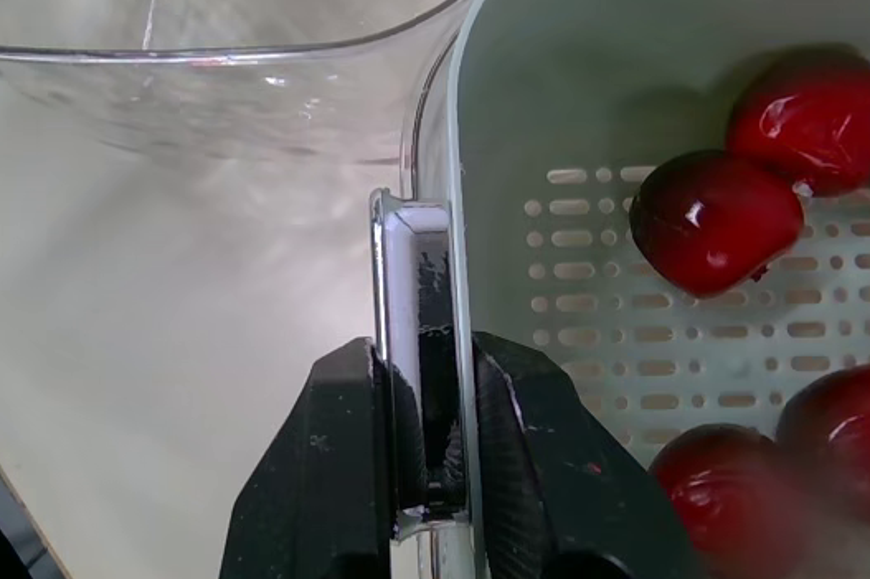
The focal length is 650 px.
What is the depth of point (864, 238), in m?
0.146
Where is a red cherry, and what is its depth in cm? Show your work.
Pixel: (713, 216)
Opposite edges: (665, 163), (762, 271)
Apparent span = √((762 − 665)² + (271 − 163)²) = 145 px
True span ≈ 3.0 cm
Depth = focal length × true span / apparent span = 650 × 3.0 / 145 = 13.4 cm
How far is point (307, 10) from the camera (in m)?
0.213
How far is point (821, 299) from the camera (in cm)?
14.5
